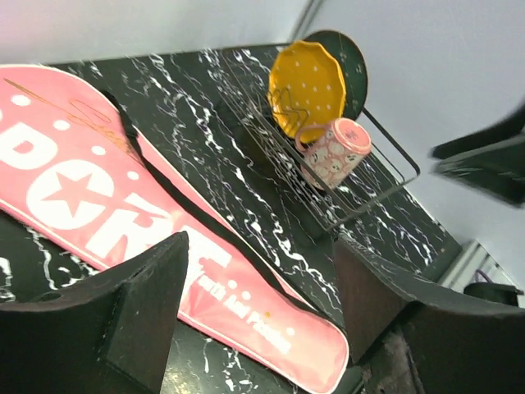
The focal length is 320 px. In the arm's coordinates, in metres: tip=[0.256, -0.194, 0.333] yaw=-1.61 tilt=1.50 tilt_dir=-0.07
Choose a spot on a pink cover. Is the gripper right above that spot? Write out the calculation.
Pink cover: at (79, 185)
Where the gripper would land: (161, 359)
Offset right in the picture ≈ -0.155 m
Offset up in the picture ≈ 0.201 m
Picture right, in the arm's axes = (cos(yaw), sin(yaw)) = (cos(-1.61), sin(-1.61)) = (-0.039, -0.999)
Picture up, in the arm's axes = (-sin(yaw), cos(yaw)) = (0.999, -0.039)
Move = offset right × picture right + offset up × picture up = -0.155 × (-0.039, -0.999) + 0.201 × (0.999, -0.039) = (0.207, 0.147) m
Goal = tip + move = (0.256, -0.194) + (0.207, 0.147) = (0.463, -0.047) m
Length of the move = √(0.207² + 0.147²) = 0.254 m
Lined up (within 0.02 m)? 0.254 ≥ 0.02, so no
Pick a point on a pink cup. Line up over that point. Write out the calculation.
Pink cup: at (336, 153)
Where the gripper would land: (161, 359)
Offset right in the picture ≈ 0.222 m
Offset up in the picture ≈ 0.325 m
Picture right, in the arm's axes = (cos(yaw), sin(yaw)) = (cos(-1.61), sin(-1.61)) = (-0.039, -0.999)
Picture up, in the arm's axes = (-sin(yaw), cos(yaw)) = (0.999, -0.039)
Move = offset right × picture right + offset up × picture up = 0.222 × (-0.039, -0.999) + 0.325 × (0.999, -0.039) = (0.316, -0.234) m
Goal = tip + move = (0.256, -0.194) + (0.316, -0.234) = (0.572, -0.428) m
Length of the move = √(0.316² + (-0.234)²) = 0.393 m
Lined up before the move (within 0.02 m)? 0.393 ≥ 0.02, so no
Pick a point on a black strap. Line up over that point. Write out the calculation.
Black strap: at (190, 207)
Where the gripper would land: (161, 359)
Offset right in the picture ≈ 0.000 m
Offset up in the picture ≈ 0.204 m
Picture right, in the arm's axes = (cos(yaw), sin(yaw)) = (cos(-1.61), sin(-1.61)) = (-0.039, -0.999)
Picture up, in the arm's axes = (-sin(yaw), cos(yaw)) = (0.999, -0.039)
Move = offset right × picture right + offset up × picture up = 0.000 × (-0.039, -0.999) + 0.204 × (0.999, -0.039) = (0.204, -0.008) m
Goal = tip + move = (0.256, -0.194) + (0.204, -0.008) = (0.460, -0.202) m
Length of the move = √(0.204² + (-0.008)²) = 0.204 m
Lined up before the move (within 0.02 m)? 0.204 ≥ 0.02, so no
